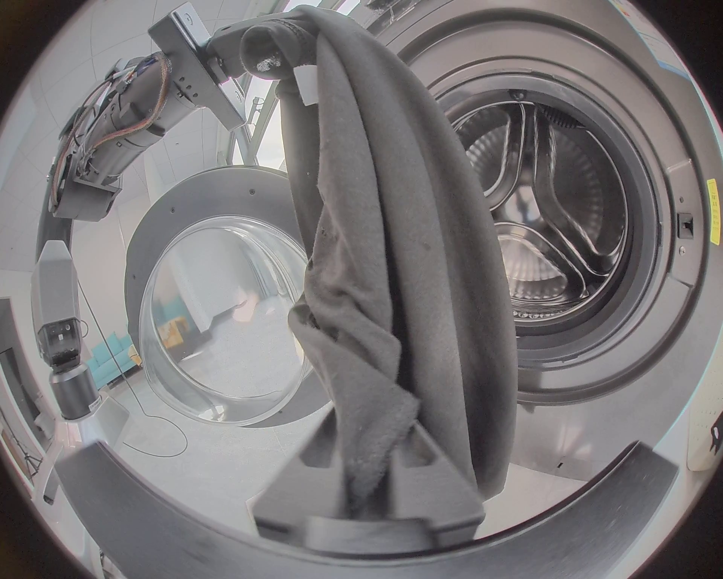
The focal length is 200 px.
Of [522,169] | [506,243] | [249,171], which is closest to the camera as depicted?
[249,171]

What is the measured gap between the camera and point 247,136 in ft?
6.208

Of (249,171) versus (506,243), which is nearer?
(249,171)

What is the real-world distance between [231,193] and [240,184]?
0.055 ft

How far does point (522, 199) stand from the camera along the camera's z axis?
0.320 m

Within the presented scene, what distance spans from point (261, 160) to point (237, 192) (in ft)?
7.989

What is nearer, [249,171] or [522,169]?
[249,171]

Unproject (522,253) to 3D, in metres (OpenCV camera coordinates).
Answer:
(0.376, -0.082, 0.377)

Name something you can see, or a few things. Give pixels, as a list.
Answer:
- steel drum (541, 219)

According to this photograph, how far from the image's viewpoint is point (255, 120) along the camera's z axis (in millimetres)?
1570

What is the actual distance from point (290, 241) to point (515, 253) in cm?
48.4

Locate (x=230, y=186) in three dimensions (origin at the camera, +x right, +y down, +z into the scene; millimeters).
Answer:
(-187, -144, 224)

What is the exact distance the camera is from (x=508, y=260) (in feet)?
1.339

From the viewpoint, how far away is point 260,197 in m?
0.239

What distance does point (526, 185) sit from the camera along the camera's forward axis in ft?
0.981

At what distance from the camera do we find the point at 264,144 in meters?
1.714

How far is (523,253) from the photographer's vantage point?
1.234ft

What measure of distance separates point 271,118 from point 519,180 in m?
2.225
